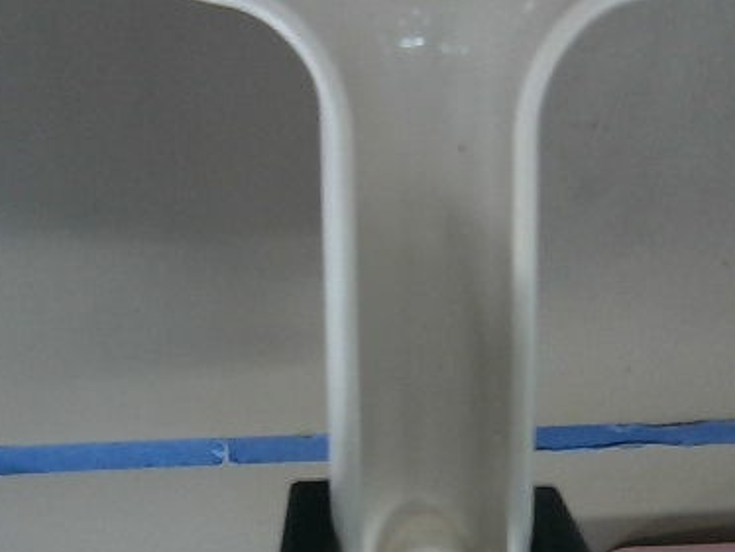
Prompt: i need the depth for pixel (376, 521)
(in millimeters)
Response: ~150 millimeters.

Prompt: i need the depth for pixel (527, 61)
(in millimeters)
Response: ~152 millimeters.

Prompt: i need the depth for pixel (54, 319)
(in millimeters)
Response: ~230 millimeters.

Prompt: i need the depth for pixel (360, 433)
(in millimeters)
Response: ~151 millimeters.

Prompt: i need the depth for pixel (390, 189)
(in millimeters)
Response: ~152 millimeters.

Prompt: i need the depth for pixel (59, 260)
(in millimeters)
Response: ~224 millimeters.

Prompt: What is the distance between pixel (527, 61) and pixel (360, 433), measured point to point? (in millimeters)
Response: ~67 millimeters.

